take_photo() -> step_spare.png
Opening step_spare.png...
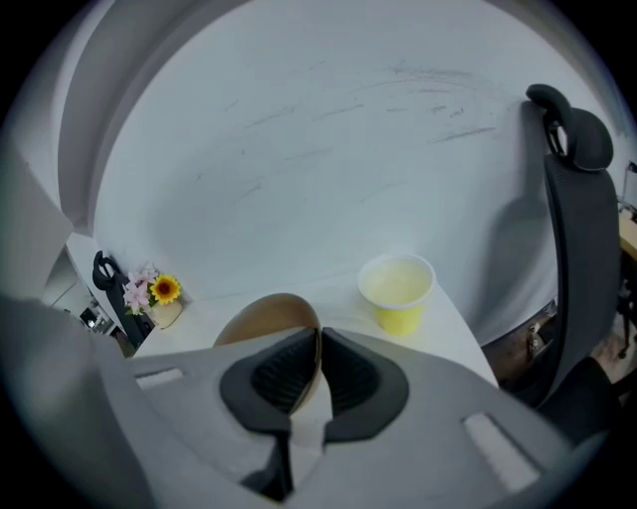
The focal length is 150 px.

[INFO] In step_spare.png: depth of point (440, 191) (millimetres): 192
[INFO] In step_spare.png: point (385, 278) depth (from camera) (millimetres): 156
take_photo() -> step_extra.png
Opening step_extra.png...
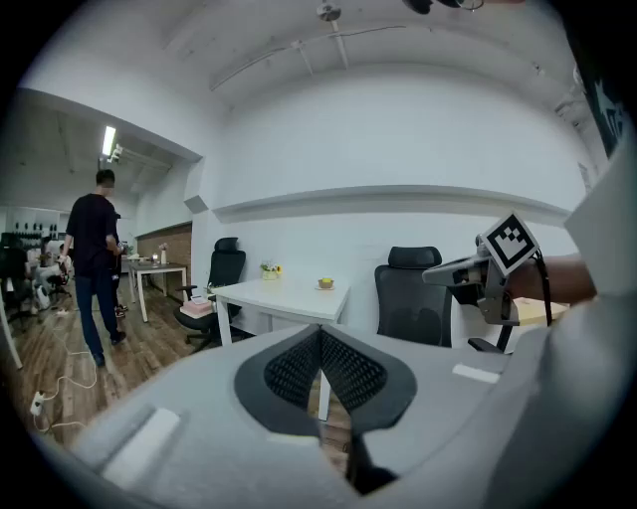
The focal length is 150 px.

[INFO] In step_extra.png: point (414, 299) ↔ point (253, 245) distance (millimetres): 1473
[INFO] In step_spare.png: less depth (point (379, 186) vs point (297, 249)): point (379, 186)
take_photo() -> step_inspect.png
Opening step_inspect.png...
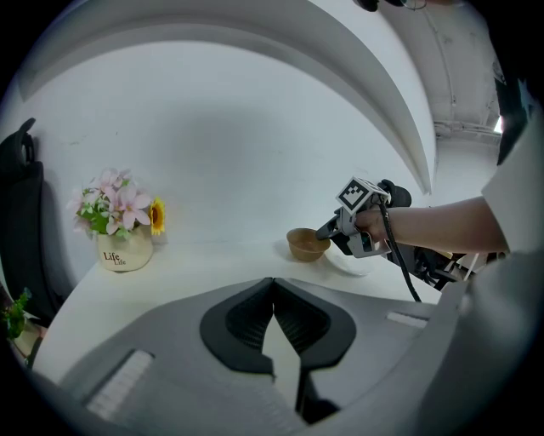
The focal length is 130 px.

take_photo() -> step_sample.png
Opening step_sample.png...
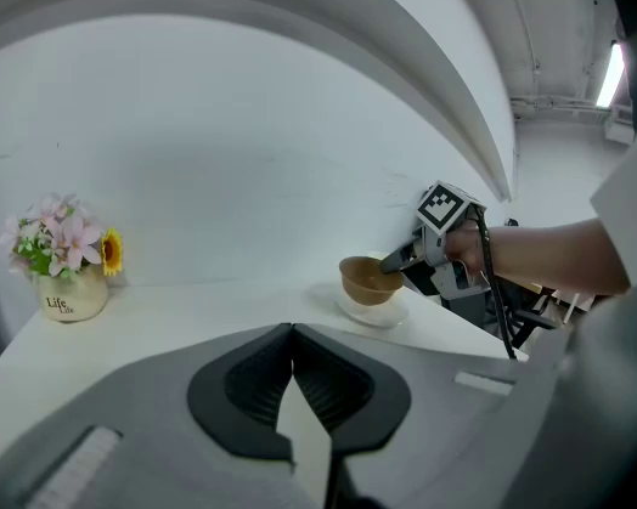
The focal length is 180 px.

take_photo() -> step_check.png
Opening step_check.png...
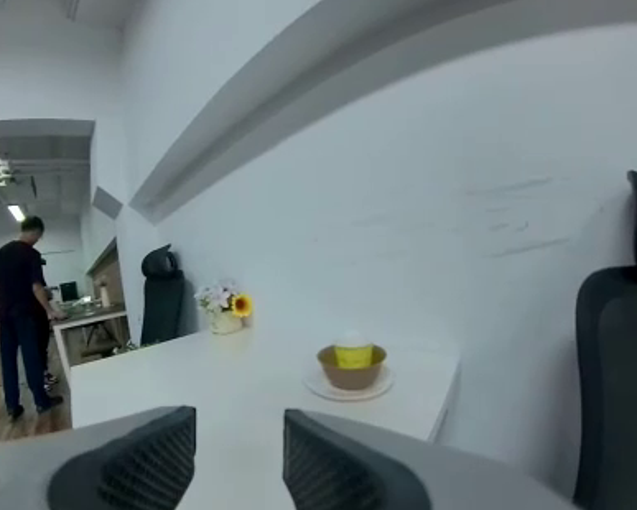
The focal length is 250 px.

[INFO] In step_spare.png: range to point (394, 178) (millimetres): 194
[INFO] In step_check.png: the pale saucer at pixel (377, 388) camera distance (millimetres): 376
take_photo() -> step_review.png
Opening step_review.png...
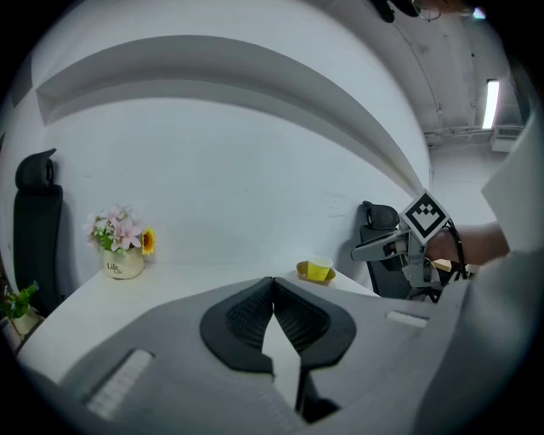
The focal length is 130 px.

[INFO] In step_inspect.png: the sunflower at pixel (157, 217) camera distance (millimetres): 236
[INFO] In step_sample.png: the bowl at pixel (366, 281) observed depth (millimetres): 369
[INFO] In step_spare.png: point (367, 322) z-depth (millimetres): 173
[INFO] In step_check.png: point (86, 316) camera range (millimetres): 1602
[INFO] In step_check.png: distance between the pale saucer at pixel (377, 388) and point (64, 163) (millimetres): 4323
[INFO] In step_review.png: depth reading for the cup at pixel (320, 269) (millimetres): 330
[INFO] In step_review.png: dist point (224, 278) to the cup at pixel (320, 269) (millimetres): 277
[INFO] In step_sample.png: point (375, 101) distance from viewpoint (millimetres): 425
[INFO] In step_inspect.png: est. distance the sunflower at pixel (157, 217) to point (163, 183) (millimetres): 81
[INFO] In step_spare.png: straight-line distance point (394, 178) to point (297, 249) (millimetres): 193
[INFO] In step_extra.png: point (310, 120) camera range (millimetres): 1128
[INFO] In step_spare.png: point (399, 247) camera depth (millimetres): 244
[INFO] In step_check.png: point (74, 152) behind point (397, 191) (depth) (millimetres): 1730
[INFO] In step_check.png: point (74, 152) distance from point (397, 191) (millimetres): 4054
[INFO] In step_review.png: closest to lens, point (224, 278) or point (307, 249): point (224, 278)
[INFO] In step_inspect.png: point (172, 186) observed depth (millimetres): 254
